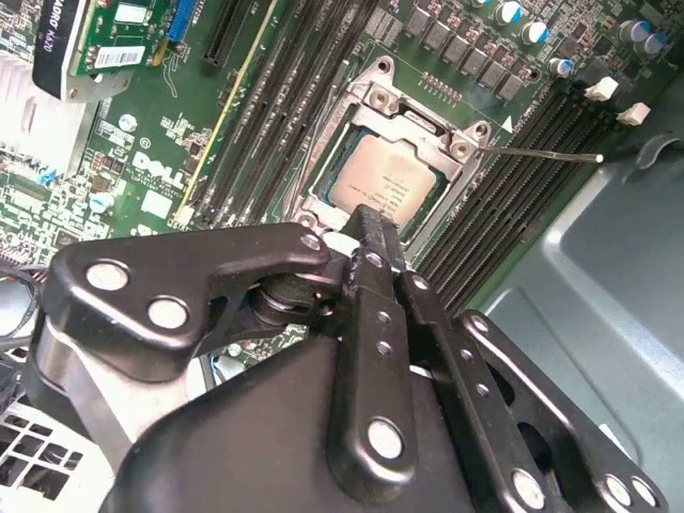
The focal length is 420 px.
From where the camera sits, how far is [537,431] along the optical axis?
98 millimetres

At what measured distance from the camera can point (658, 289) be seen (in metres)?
0.162

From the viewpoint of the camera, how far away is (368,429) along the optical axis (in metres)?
0.062

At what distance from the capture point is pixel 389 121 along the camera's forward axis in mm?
199

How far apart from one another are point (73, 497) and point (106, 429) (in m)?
0.216

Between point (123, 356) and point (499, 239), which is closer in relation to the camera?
point (123, 356)

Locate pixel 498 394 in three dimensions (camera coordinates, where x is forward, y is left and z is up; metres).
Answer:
(0.086, -0.032, -0.029)

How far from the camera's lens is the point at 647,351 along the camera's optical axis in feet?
0.502

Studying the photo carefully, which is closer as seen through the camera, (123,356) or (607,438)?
(123,356)

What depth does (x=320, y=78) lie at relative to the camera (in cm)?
19.5

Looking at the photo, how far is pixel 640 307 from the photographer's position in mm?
165

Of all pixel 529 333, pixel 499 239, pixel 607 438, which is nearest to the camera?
pixel 607 438

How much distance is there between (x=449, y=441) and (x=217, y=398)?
0.140ft

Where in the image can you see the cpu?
(385, 182)

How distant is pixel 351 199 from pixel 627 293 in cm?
12.9

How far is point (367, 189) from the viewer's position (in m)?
0.212

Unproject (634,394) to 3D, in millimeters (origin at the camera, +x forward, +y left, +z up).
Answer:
(149, -105, -50)

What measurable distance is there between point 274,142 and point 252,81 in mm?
29
